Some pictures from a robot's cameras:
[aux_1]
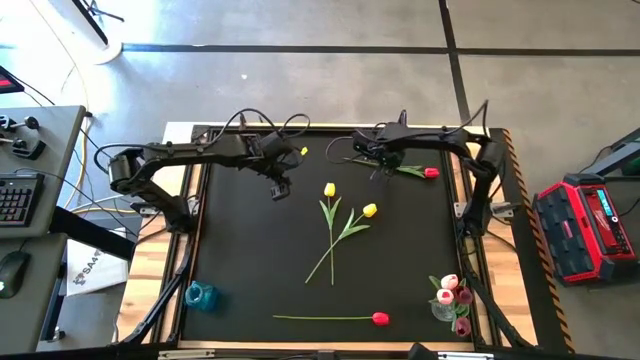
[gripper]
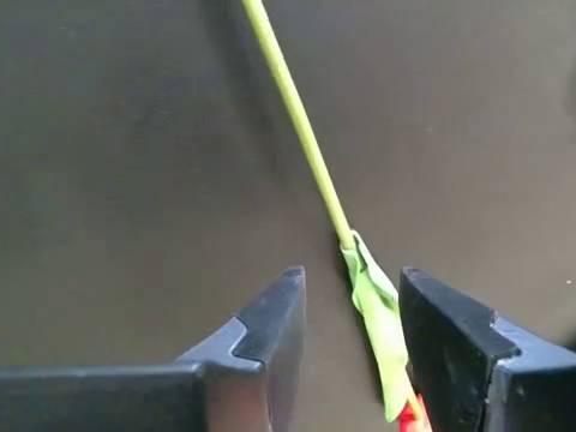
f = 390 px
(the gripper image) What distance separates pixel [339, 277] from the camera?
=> 6.2 in
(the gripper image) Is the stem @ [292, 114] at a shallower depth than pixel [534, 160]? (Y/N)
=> Y
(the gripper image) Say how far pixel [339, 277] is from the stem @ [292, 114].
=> 2.8 in
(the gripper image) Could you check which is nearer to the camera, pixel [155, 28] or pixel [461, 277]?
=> Pixel [155, 28]
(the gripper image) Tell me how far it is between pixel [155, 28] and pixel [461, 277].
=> 6.2 in
